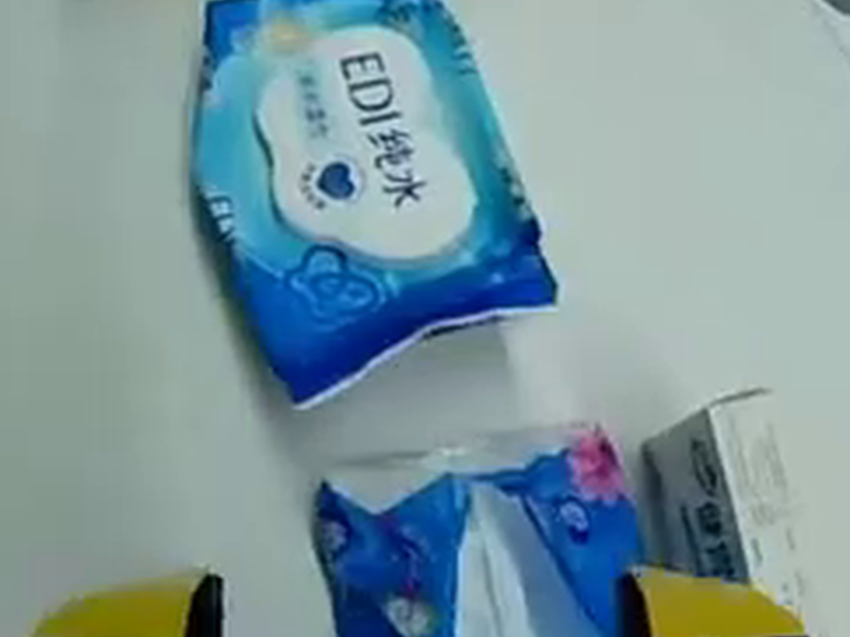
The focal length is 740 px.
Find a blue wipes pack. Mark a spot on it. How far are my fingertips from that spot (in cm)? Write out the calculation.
Where the fingertips would meet: at (479, 557), depth ≈ 12.8 cm
Blue wipes pack: at (355, 173), depth ≈ 27.8 cm
Forward = object depth - fingertip depth = 27.8 - 12.8 = 15.0 cm
Right of the fingertips ≈ -3.5 cm
Down from the fingertips ≈ -8.7 cm
Total distance = sqrt(forward^2 + right^2 + down^2) = sqrt(15.0^2 + (-3.5)^2 + (-8.7)^2) = 17.7 cm
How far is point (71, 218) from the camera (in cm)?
30.7
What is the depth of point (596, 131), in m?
0.34
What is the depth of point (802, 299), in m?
0.31
